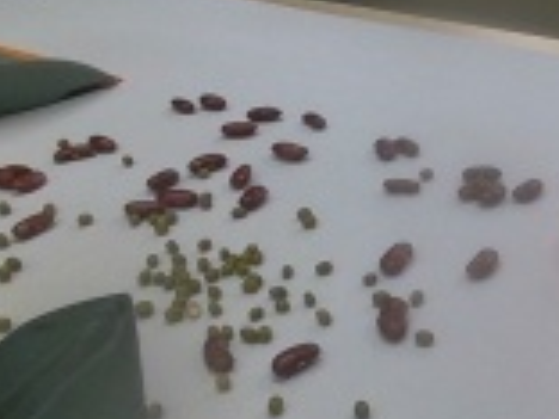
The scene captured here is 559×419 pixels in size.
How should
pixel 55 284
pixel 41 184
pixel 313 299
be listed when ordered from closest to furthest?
pixel 313 299, pixel 55 284, pixel 41 184

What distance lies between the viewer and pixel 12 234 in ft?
0.991

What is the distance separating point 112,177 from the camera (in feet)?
1.122

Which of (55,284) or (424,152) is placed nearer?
(55,284)

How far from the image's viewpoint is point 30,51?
0.516 meters

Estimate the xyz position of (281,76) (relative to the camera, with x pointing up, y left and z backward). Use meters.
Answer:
(0.072, -0.003, -0.441)

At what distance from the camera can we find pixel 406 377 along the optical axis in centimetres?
20.7

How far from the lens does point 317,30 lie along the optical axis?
1.721 feet

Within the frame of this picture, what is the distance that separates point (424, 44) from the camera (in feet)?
1.570

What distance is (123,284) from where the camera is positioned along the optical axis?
0.264 m

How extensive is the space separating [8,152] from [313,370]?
0.214 meters

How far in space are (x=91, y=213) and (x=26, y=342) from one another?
232 mm

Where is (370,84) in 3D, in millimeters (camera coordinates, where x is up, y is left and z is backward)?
(67, -51, -424)

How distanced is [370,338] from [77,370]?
0.501ft

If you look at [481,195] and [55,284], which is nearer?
[55,284]

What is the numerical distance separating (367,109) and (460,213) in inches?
4.68

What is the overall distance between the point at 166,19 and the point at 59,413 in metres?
0.515

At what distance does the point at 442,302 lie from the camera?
0.237 metres

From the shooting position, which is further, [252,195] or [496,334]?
[252,195]

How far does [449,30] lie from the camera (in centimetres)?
58.0

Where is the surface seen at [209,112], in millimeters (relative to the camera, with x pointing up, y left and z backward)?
(47, 32, -401)

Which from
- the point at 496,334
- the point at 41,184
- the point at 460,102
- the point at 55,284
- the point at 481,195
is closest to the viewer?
the point at 496,334

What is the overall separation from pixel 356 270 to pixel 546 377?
7.8cm
